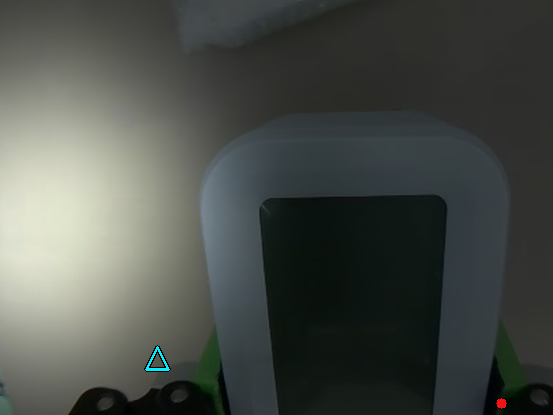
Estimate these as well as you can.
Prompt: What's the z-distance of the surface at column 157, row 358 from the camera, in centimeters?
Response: 37.8

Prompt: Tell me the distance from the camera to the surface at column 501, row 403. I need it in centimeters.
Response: 9.6

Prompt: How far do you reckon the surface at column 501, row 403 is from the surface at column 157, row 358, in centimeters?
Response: 32.6

